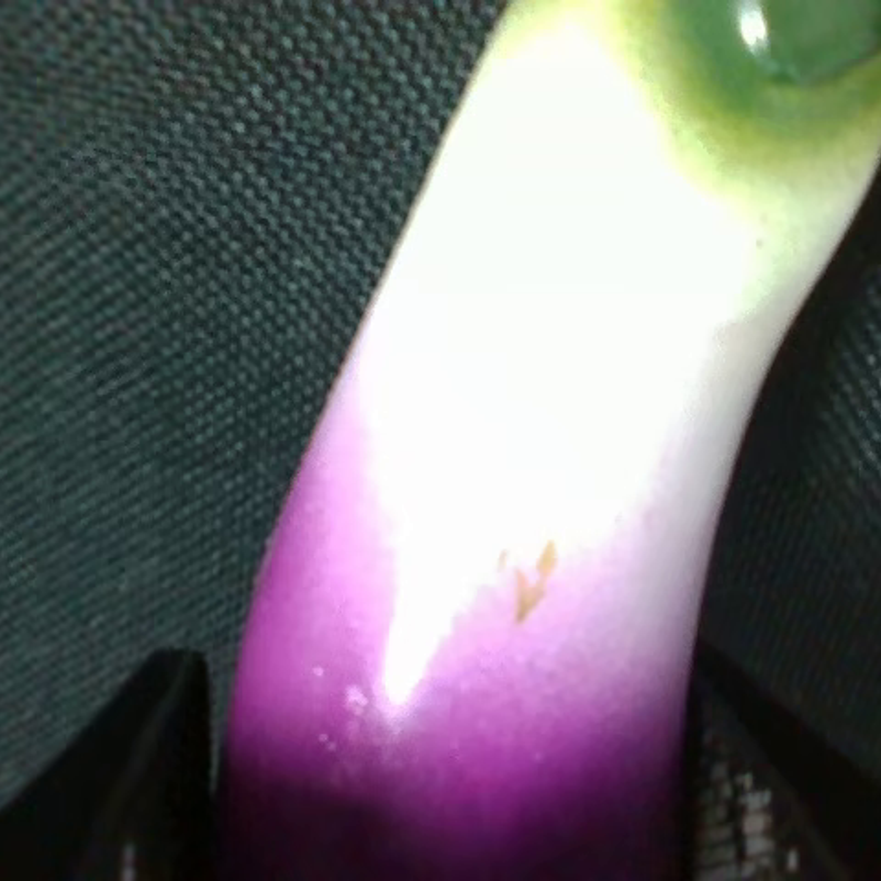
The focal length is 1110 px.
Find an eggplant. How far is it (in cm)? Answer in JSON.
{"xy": [536, 461], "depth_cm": 8.5}
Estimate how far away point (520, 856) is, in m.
0.086
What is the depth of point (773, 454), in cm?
13.5
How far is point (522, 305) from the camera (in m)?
0.085
